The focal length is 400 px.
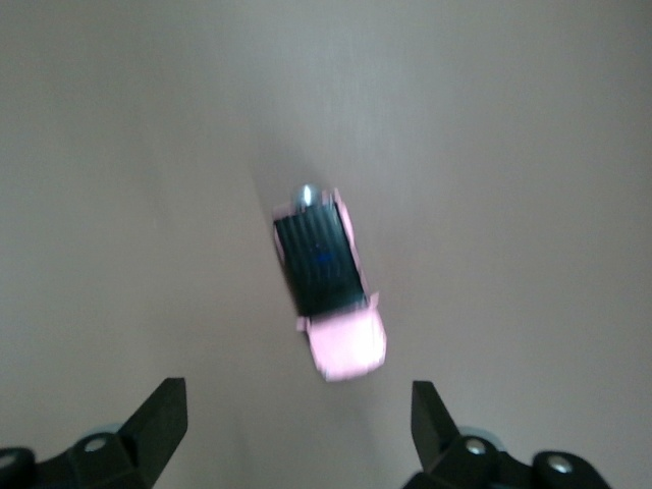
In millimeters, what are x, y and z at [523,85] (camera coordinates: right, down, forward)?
(144, -119, 290)

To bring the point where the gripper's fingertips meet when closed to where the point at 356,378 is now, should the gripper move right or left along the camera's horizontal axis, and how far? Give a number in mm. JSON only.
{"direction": "right", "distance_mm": 31}

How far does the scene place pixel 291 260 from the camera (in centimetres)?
24.4

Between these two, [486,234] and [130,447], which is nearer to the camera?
[130,447]

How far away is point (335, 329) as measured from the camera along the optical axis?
253mm

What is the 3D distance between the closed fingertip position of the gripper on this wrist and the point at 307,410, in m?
0.142

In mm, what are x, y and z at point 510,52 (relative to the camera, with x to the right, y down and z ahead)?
(135, -143, 289)

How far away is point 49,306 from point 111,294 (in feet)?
0.155

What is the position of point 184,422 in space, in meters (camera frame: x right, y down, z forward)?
(-0.055, 0.067, 0.150)

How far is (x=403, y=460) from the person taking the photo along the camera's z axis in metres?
0.292

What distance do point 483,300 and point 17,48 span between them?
38.7cm

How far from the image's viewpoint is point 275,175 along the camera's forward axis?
0.289m

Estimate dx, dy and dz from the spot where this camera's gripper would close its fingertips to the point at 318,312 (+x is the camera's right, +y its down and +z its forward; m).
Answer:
(0.005, -0.018, 0.083)

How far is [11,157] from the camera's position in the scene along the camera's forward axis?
0.942 ft

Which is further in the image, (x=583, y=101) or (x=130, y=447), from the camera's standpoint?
(x=583, y=101)

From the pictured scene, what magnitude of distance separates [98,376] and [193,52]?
0.249m

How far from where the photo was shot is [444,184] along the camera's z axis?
29.0 cm

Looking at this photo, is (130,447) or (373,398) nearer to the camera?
(130,447)

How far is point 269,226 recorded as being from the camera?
289 mm

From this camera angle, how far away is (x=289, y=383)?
29.1 centimetres

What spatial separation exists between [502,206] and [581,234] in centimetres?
6.3

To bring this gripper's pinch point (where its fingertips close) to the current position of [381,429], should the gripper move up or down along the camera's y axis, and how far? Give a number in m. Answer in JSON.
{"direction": "down", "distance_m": 0.077}

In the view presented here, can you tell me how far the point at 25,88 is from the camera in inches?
11.27

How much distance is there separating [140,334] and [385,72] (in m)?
0.265

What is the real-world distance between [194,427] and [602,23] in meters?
0.425
